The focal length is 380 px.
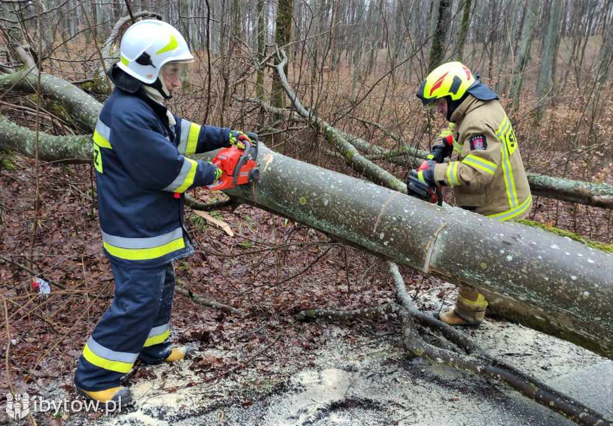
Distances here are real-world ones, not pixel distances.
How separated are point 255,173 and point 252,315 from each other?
1504 millimetres

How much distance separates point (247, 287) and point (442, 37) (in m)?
4.41

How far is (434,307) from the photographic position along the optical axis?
11.9 ft

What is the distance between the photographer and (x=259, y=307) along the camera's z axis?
3.35 m

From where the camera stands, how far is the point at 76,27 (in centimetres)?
1026

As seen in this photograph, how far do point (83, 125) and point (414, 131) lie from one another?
3.91 m

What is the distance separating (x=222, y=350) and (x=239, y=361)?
19cm

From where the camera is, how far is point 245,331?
2.94m

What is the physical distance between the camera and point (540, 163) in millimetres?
6301

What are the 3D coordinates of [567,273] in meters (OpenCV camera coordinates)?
(1.09, 0.25, 1.60)

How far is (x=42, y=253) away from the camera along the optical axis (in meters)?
3.58

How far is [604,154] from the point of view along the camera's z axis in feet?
25.5

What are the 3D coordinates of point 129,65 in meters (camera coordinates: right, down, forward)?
(-0.95, -0.79, 2.04)

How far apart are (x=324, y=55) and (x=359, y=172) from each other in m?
1.44

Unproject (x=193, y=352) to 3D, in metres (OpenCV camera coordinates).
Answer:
(-0.79, 0.98, 2.67)

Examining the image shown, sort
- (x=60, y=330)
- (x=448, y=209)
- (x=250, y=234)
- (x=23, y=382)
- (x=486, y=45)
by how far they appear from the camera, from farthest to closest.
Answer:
(x=486, y=45)
(x=250, y=234)
(x=60, y=330)
(x=23, y=382)
(x=448, y=209)

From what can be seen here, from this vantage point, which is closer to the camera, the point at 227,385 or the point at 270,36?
the point at 227,385

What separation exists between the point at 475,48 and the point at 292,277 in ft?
29.3

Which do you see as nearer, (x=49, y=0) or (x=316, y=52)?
(x=316, y=52)

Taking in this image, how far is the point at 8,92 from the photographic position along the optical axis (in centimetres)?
351

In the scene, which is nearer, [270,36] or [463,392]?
[463,392]

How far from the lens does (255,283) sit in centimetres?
398

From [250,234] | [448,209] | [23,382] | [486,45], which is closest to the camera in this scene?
[448,209]
